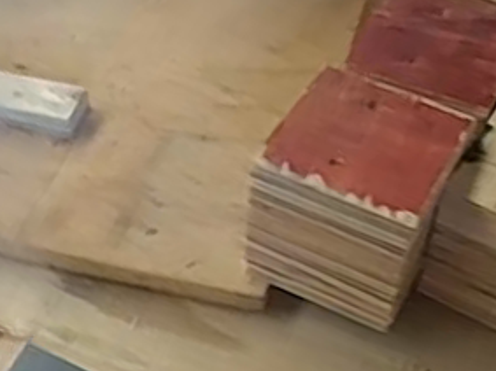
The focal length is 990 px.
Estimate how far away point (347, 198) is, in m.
0.49
